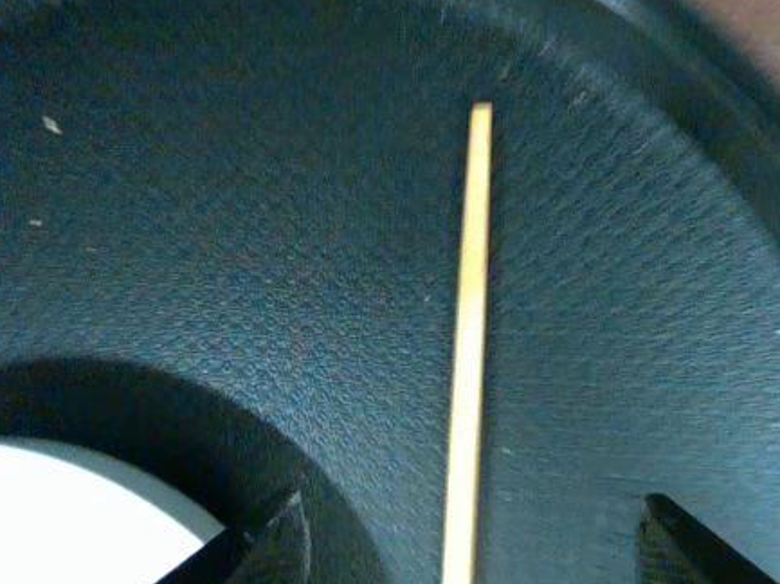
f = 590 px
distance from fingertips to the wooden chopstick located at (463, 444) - 0.064 meters
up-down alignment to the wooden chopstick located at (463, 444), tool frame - 0.029 meters down
